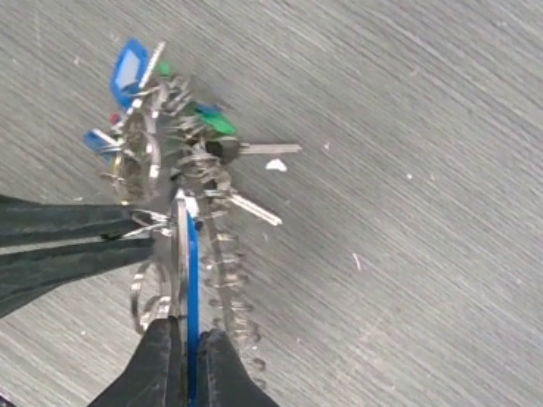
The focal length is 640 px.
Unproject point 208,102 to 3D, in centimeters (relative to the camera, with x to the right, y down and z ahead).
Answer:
(-3.3, -5.1, 33.3)

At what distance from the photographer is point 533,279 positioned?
0.34 metres

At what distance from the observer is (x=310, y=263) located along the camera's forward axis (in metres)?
0.34

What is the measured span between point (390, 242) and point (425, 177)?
0.123 feet

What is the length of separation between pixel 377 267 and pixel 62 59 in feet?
0.64

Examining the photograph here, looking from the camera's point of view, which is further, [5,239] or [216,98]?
[216,98]

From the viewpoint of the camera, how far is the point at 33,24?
328 mm

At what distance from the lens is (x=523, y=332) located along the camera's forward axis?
343mm

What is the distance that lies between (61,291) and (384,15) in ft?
0.72

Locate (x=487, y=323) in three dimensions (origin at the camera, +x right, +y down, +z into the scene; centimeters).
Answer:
(11.2, 6.4, 34.2)

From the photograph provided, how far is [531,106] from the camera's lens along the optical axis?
0.34 metres

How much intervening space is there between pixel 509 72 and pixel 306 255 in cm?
13.6

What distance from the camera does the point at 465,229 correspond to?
0.34 meters

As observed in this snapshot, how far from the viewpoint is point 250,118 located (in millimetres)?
334

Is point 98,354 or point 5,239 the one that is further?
point 98,354

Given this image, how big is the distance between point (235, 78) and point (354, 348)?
15.4 cm

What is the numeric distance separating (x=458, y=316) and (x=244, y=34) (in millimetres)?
183

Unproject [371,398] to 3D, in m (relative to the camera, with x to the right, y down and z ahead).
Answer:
(0.053, 0.105, 0.341)

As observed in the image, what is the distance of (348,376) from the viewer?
0.34m

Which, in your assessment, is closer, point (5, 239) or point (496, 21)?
point (5, 239)

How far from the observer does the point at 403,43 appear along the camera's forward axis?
33.6cm
